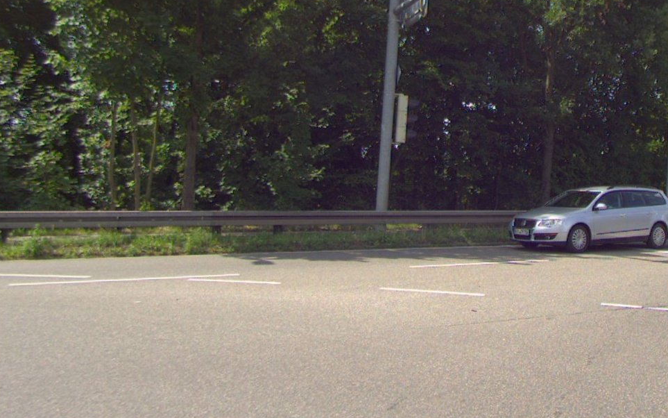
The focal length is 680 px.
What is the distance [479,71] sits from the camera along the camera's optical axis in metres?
22.6

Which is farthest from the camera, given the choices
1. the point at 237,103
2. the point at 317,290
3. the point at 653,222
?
the point at 237,103

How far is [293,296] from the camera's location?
8.42 m

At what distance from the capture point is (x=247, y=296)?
8.39m

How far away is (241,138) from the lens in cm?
2121

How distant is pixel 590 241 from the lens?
1489 centimetres

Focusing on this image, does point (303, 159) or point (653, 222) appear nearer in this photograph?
point (653, 222)

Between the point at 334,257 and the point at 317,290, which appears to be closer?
the point at 317,290

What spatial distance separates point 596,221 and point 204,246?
8.62m

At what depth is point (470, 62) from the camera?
65.6 ft

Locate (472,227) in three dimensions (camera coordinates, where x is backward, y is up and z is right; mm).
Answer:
(-17052, -452, 3529)

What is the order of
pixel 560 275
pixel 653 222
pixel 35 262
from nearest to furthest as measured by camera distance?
pixel 560 275, pixel 35 262, pixel 653 222

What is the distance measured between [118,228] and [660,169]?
20.8m

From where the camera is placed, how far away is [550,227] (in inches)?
589

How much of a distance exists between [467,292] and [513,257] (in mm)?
4351

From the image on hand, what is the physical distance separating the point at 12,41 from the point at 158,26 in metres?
12.7

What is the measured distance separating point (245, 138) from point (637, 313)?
16138mm

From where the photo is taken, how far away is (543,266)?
1110 cm

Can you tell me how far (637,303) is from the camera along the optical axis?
7.68 m

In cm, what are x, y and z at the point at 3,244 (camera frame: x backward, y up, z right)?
(-1323, -59, -584)

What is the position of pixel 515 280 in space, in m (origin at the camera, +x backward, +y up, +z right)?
(-9.46, -0.98, 2.56)

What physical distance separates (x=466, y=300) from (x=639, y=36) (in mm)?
13204

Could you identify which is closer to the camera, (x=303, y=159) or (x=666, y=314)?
(x=666, y=314)
